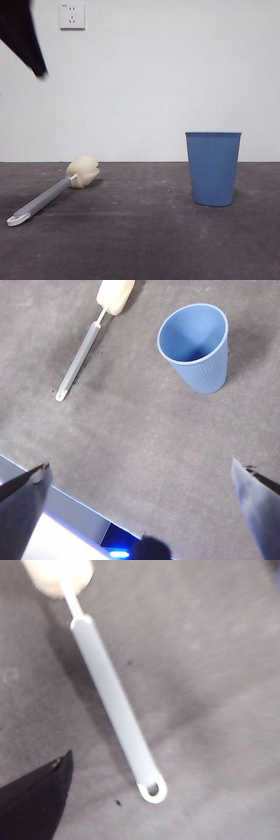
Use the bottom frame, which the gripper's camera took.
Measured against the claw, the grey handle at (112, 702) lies left.
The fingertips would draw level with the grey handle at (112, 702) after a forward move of 119 millimetres.
